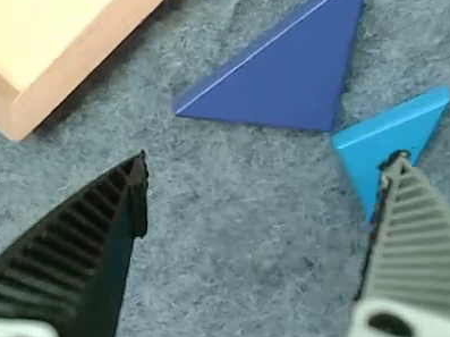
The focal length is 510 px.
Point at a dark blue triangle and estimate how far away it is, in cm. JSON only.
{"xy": [285, 79], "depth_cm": 14.0}
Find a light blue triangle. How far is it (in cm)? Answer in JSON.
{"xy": [365, 144], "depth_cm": 14.7}
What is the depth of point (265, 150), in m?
0.158
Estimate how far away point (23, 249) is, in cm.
9.4
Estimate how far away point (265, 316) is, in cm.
18.1
